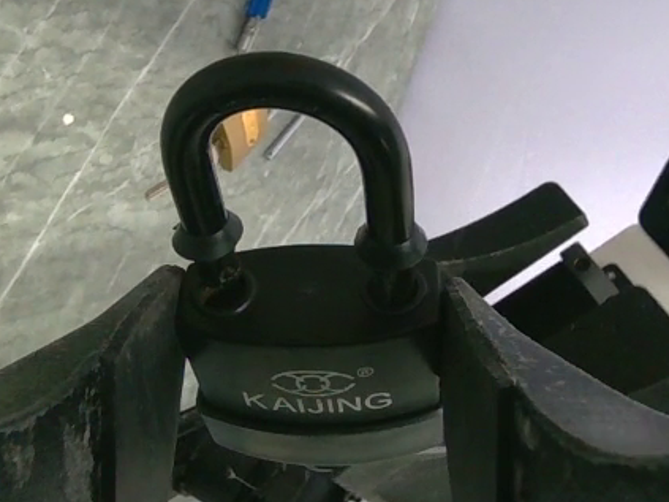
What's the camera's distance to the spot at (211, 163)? 11.6 cm.
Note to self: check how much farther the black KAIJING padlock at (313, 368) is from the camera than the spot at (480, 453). 2.5 cm.
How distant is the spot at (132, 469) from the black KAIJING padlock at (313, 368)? 3.7 cm.
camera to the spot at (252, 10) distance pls 44.4 cm.
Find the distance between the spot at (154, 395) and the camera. 11.4 cm.
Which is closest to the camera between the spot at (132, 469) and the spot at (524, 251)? The spot at (132, 469).
